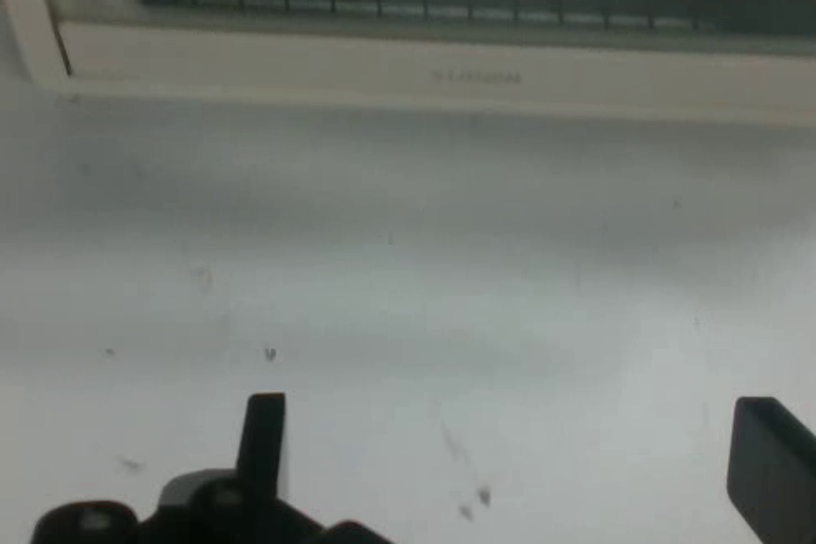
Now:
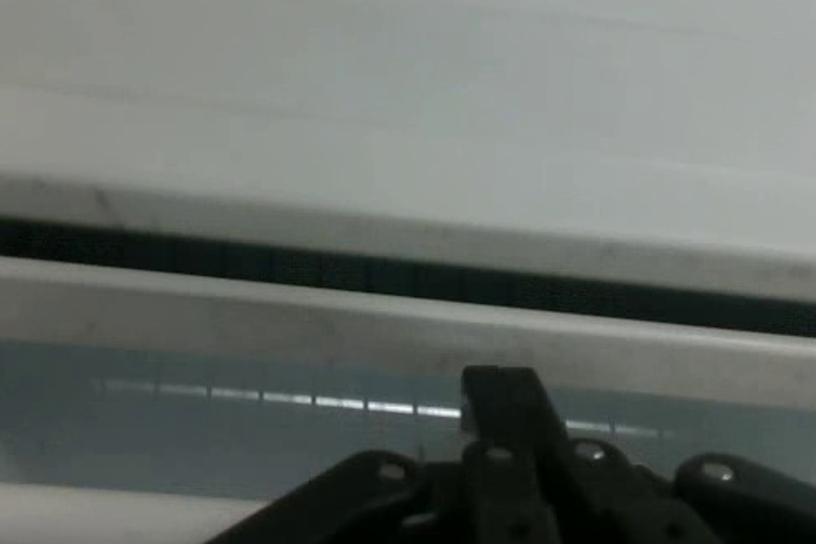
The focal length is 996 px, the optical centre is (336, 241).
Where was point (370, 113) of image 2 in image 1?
out of view
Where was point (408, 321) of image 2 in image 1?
out of view
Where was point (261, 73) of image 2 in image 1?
out of view
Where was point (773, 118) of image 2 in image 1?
out of view
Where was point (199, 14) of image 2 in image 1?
out of view
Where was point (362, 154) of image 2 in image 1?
out of view
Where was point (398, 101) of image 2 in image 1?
out of view
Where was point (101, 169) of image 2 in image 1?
out of view
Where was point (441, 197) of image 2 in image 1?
out of view
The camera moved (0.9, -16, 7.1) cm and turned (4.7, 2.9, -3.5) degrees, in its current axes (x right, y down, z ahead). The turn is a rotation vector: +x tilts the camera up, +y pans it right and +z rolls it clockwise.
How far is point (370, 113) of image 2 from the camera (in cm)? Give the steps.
Same point in image 1: out of view, so can't triangulate
Depth ≈ 20.0 cm
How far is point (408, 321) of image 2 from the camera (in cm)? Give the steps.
Same point in image 1: out of view, so can't triangulate
Depth ≈ 18.3 cm
